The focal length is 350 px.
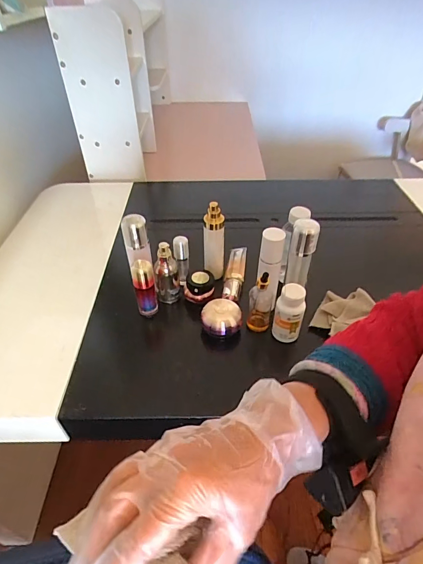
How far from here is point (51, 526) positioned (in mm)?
624

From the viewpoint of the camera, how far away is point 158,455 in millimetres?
235

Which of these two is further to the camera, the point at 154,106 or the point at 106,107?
the point at 154,106

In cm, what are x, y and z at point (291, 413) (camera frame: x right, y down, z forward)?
(5.7, 9.3, 24.7)

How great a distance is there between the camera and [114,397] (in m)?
0.68

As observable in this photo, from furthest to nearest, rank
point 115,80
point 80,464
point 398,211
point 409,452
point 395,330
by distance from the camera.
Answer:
point 398,211
point 115,80
point 80,464
point 395,330
point 409,452

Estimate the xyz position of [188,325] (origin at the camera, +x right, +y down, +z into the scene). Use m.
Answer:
(-0.052, 0.099, 0.791)

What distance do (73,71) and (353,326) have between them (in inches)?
37.44

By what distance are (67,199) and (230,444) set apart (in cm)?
108.8

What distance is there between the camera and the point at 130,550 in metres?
0.19

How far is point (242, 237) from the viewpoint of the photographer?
0.96m

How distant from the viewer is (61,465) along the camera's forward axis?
617 mm

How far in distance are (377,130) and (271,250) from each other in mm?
2039

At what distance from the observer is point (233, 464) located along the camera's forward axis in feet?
0.72

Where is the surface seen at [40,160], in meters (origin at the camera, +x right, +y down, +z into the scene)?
(-0.531, -0.377, 1.089)

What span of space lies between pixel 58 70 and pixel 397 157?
6.963 ft

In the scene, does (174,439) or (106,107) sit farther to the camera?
(106,107)

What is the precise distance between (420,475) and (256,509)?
11.0cm

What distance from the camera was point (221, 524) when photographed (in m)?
0.21

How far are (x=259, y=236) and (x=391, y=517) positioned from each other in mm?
784

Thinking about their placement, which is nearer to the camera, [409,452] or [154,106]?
[409,452]

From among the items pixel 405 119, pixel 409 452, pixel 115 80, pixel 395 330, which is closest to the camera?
pixel 409 452

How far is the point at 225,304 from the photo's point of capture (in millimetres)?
676
